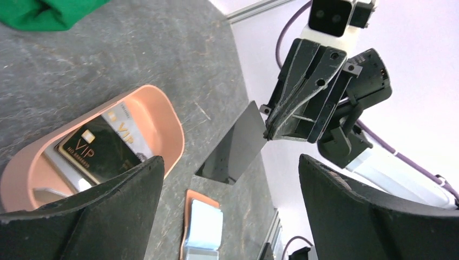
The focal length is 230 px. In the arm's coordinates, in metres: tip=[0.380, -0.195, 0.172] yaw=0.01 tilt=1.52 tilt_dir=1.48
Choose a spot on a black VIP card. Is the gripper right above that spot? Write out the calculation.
Black VIP card: pixel (93, 147)
Where the gripper would land: (68, 196)
Offset right in the image: about -0.004 m
Offset up in the image: about 0.043 m
Image right, in the arm's axes = (cos(yaw), sin(yaw)) = (cos(0.01), sin(0.01)) = (1.000, 0.010)
Image up, in the arm's axes = (-sin(yaw), cos(yaw)) = (-0.010, 1.000)
Move = offset right * image right + offset up * image up = -0.004 * (1.000, 0.010) + 0.043 * (-0.010, 1.000) = (-0.004, 0.043) m
Target = tip + move = (0.380, -0.195) + (-0.004, 0.043) = (0.376, -0.152) m
Distance to move = sqrt((-0.004)^2 + 0.043^2) = 0.043 m
Lined up (within 0.02 m)? 0.043 >= 0.02, so no
